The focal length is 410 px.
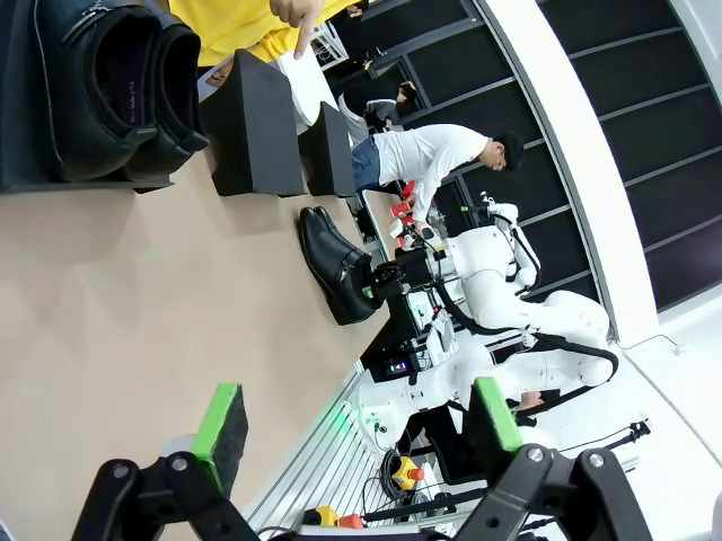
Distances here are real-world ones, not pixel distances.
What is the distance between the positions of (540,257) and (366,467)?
3.928 meters

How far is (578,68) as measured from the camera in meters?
3.625

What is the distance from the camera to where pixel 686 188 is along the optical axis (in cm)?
351.9

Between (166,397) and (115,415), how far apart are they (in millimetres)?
70

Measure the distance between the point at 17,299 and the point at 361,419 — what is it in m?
0.960

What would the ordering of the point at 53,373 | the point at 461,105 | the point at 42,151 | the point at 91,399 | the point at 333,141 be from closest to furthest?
1. the point at 42,151
2. the point at 53,373
3. the point at 91,399
4. the point at 333,141
5. the point at 461,105

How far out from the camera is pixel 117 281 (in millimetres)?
369

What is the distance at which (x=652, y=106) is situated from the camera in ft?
11.326

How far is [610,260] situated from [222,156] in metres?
4.375

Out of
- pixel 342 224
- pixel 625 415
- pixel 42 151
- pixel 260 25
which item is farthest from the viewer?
pixel 625 415

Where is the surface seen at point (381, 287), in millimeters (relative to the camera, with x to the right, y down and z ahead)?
(45, 23, 857)

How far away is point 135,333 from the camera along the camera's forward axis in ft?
1.209

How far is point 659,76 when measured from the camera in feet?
10.922

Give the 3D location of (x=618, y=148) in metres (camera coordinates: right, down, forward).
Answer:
(2.811, -1.401, 3.684)

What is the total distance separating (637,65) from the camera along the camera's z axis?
339.3 cm

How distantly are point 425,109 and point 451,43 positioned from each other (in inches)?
34.74

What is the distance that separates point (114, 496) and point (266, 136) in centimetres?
64.5

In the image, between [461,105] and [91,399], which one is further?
[461,105]

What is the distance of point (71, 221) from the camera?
1.079 feet

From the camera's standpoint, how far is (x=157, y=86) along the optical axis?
0.920 feet

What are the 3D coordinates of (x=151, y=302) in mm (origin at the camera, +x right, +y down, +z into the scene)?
(-226, 28, 404)

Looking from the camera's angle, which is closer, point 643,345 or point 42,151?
point 42,151

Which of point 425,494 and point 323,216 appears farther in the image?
point 425,494
